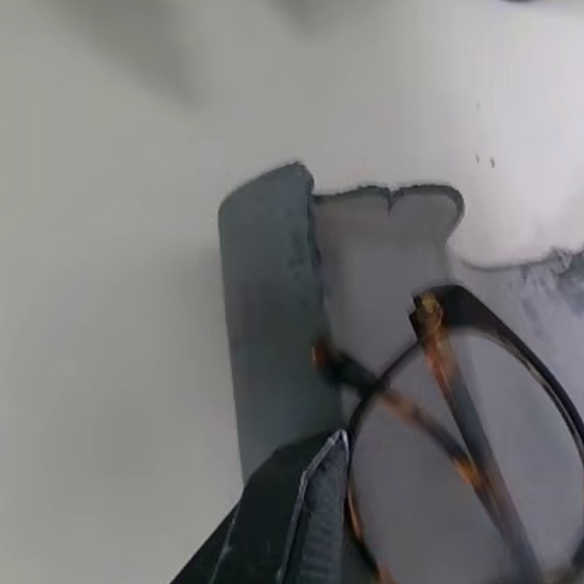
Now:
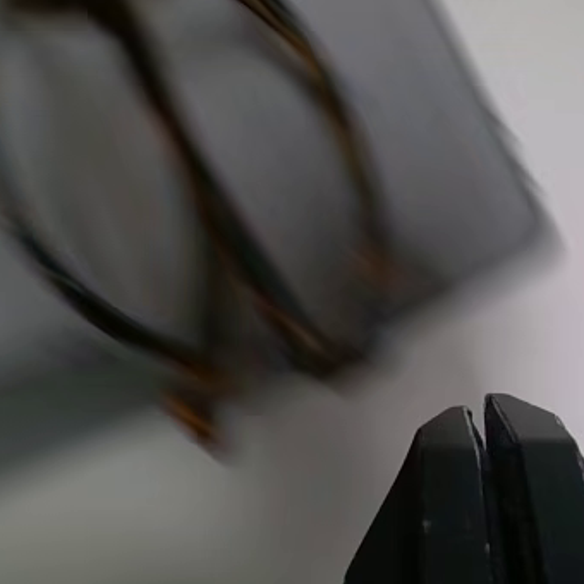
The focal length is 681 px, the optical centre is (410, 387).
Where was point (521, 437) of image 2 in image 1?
on the gripper
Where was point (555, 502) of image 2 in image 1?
on the gripper
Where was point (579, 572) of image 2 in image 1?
on the gripper
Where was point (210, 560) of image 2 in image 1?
out of view
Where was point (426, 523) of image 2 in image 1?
on the gripper
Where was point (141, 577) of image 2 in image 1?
out of view
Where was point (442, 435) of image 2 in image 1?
on the gripper
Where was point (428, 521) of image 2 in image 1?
on the gripper
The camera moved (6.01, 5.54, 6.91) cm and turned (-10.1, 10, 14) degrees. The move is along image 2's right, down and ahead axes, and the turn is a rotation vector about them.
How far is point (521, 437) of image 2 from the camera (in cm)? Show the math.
Match in image 1: it moves with the camera, so can't triangulate
Depth: about 7.6 cm
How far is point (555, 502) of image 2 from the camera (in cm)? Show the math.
Match in image 1: it moves with the camera, so can't triangulate
Depth: about 6.7 cm
